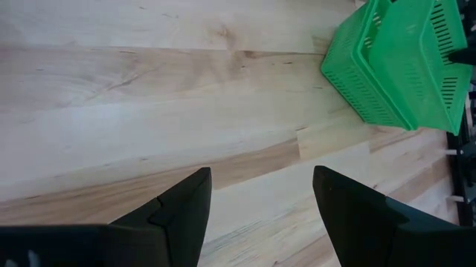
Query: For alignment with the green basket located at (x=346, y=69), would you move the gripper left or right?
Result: It's right for the green basket located at (x=346, y=69).
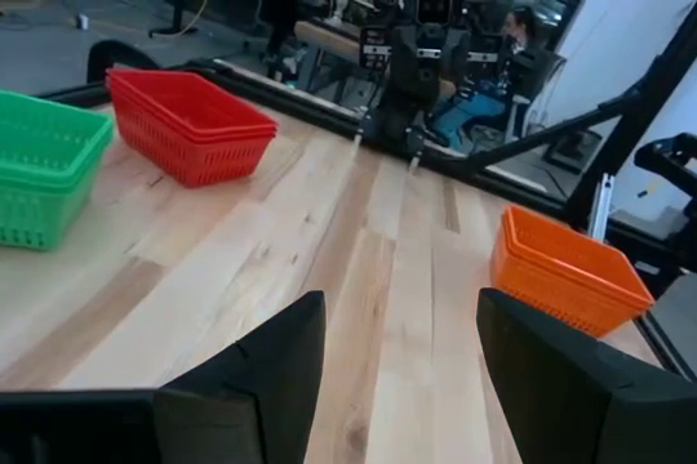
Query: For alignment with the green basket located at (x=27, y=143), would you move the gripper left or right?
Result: It's left for the green basket located at (x=27, y=143).
